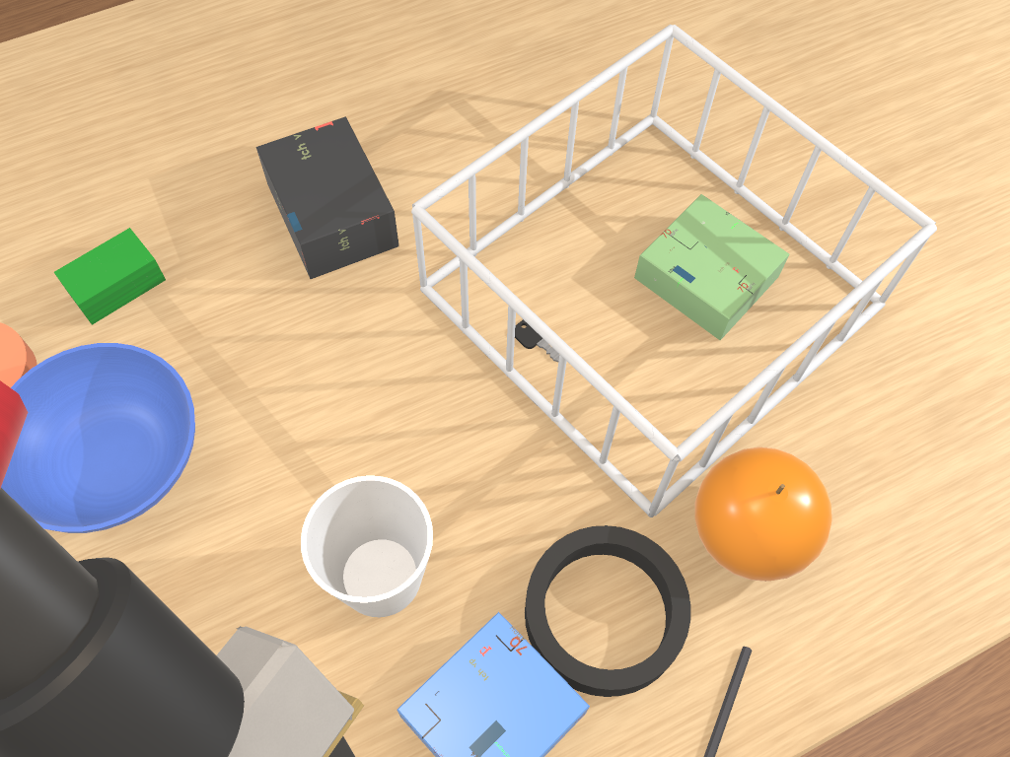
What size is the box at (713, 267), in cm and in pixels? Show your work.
Actual span ≈ 8.1 cm
Edge pixels: (664, 231), (757, 299)
Apparent span = √((757 − 664)² + (299 − 231)²) = 115 px
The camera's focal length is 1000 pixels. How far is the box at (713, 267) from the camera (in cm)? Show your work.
Depth = focal length × actual span / apparent span = 1000 × 8.1 / 115 = 70.4 cm
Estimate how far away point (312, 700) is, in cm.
38.8
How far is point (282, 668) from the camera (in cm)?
37.8
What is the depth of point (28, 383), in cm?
64.2
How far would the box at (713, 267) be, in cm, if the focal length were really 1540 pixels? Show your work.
Depth = focal length × actual span / apparent span = 1540 × 8.1 / 115 = 108.5 cm
